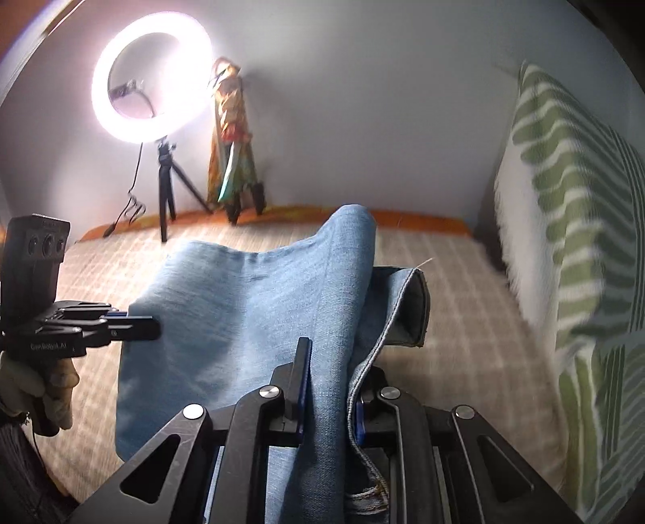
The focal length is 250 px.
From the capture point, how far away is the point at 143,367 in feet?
0.47

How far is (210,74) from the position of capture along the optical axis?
0.946 ft

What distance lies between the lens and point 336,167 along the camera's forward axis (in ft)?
1.53

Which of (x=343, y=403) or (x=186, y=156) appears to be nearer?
(x=343, y=403)

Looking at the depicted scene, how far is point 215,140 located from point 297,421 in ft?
1.51

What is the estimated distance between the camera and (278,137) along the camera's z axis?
424 millimetres

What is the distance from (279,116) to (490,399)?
54.9 cm

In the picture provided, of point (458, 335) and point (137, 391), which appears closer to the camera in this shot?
point (137, 391)

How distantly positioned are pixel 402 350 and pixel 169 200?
21.42 inches

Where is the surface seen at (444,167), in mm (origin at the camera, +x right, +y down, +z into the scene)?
(251, -223, 435)

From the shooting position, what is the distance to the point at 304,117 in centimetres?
39.5

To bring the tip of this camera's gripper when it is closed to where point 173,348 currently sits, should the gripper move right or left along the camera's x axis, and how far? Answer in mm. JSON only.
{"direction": "left", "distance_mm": 112}

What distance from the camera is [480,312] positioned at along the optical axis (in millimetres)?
307

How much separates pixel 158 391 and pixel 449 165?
0.57m

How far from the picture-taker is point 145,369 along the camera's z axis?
142 mm

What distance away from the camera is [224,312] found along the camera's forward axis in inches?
7.43

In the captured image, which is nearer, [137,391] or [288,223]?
[137,391]

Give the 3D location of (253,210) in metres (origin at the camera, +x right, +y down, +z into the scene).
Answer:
(-0.149, -0.143, 0.515)

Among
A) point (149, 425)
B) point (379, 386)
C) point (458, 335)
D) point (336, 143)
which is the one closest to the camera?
point (379, 386)

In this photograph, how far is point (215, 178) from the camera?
0.48 m

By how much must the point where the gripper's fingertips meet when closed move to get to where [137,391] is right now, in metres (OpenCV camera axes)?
(-0.137, 0.048, 0.002)

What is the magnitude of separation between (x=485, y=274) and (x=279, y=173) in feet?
1.44

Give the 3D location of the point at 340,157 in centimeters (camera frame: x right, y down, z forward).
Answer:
(3.6, -23.3, 45.0)

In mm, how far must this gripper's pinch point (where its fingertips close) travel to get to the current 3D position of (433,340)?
206

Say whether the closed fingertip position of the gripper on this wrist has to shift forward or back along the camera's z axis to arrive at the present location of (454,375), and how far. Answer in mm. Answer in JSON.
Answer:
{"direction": "forward", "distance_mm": 112}

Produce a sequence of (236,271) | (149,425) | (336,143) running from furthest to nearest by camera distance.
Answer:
1. (336,143)
2. (236,271)
3. (149,425)

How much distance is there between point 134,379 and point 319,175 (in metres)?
0.47
